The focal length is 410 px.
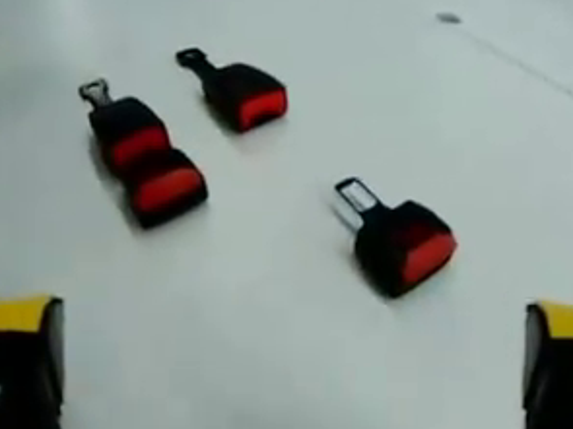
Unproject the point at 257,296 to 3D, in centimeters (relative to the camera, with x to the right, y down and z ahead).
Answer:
(-1.6, 4.8, 23.4)

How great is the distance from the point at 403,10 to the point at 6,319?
0.592m

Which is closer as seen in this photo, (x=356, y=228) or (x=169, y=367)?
(x=169, y=367)

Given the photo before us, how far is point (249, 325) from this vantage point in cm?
22.2

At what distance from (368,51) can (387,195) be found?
22.2 cm

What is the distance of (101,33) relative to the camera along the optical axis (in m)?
0.450

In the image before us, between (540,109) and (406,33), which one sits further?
(406,33)

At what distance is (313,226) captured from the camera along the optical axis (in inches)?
10.60

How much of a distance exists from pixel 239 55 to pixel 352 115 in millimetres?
153

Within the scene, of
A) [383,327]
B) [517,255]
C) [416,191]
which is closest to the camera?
[383,327]

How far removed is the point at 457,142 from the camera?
0.328 m

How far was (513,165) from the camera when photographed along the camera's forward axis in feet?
1.020

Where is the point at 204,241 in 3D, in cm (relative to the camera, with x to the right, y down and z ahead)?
(-5.1, 1.8, 25.8)

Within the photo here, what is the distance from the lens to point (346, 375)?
0.204m

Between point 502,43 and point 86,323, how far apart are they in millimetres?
563

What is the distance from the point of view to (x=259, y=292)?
236mm

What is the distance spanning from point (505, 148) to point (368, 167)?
136 mm

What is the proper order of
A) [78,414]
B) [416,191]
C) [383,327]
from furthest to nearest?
[416,191] → [383,327] → [78,414]

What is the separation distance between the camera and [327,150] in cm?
31.8

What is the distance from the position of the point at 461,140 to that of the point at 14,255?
1.185 feet

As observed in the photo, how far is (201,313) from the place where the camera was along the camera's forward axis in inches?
8.85

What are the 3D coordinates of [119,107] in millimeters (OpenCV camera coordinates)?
(-133, -81, 299)

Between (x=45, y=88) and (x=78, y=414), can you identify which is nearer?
(x=78, y=414)
